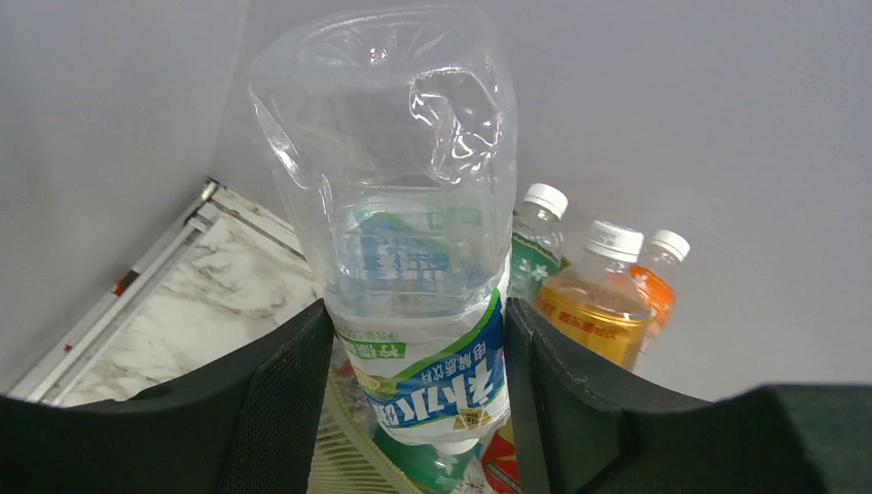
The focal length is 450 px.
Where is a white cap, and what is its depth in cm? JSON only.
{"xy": [616, 241], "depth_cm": 25.1}
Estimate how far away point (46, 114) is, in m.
0.248
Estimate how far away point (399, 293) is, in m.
0.125
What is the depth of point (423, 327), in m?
0.127
